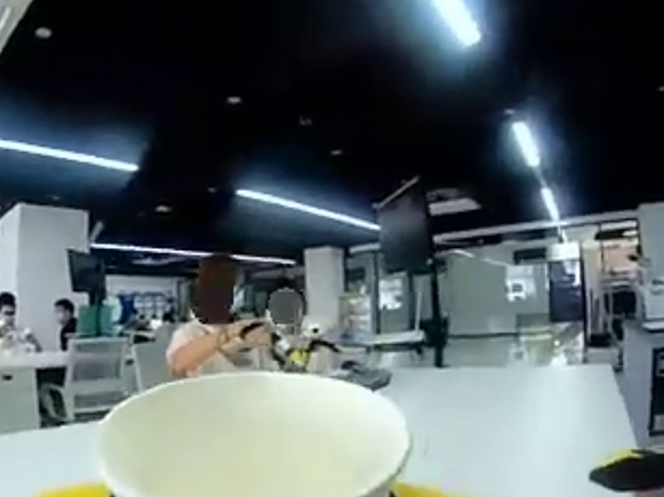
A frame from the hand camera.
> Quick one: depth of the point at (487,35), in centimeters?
269.3
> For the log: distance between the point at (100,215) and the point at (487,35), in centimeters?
516.4
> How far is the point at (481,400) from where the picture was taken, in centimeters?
111.2
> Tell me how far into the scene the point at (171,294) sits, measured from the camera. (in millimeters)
5736
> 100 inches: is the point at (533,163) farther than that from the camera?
yes
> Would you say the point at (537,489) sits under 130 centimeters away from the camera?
yes
